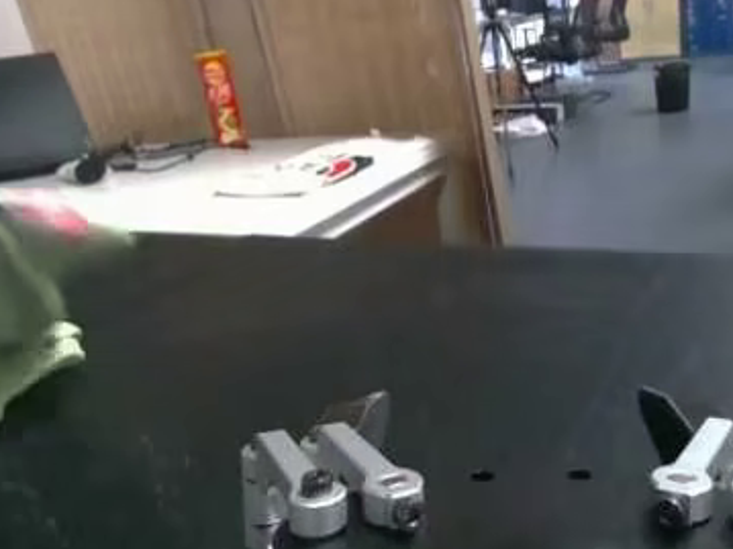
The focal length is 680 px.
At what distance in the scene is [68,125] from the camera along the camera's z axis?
162.6 cm

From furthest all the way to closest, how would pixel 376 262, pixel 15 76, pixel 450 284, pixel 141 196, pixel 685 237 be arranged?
pixel 685 237 > pixel 15 76 > pixel 141 196 > pixel 376 262 > pixel 450 284

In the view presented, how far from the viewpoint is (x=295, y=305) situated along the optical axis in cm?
64.8

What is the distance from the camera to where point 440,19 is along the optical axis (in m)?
1.446

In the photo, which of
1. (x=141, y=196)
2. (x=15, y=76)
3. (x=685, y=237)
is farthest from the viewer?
(x=685, y=237)

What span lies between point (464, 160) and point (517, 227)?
187.9 centimetres

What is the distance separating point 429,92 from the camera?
152.4 centimetres

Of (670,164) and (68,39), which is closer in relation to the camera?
(68,39)

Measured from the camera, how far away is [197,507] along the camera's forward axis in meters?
0.406

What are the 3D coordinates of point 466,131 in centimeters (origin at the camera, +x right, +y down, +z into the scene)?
(19.3, -27.5, 127.1)

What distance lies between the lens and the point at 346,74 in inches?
62.76

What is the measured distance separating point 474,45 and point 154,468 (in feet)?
2.758

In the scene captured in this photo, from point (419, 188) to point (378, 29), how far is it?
43.5 cm

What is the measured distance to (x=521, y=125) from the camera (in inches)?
196.88

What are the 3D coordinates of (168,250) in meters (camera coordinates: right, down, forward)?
(-0.242, -0.032, 0.893)

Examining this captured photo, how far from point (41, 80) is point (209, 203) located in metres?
0.737

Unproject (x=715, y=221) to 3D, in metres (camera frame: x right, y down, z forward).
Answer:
(1.483, -0.224, 2.651)

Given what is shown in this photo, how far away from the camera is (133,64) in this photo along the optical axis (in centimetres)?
198.0

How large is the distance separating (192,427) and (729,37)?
7.448 meters

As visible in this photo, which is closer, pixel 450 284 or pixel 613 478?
pixel 613 478

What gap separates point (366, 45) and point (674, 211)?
1929 millimetres

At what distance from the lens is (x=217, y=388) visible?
21.03 inches

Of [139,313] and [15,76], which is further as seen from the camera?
[15,76]
